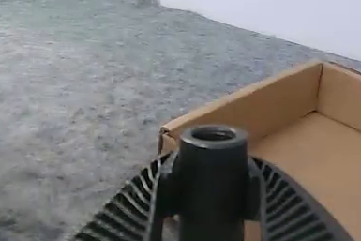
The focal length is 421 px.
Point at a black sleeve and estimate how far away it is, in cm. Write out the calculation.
Location: (208, 210)
Edge pixels: (171, 198), (247, 198)
Apparent size = 247 - 171 = 76 px
Physical size ≈ 2.2 cm
Depth = focal length × physical size / apparent size = 421 × 2.2 / 76 = 12.2 cm
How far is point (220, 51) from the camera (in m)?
0.407
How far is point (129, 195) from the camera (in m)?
0.102
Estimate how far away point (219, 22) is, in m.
0.485
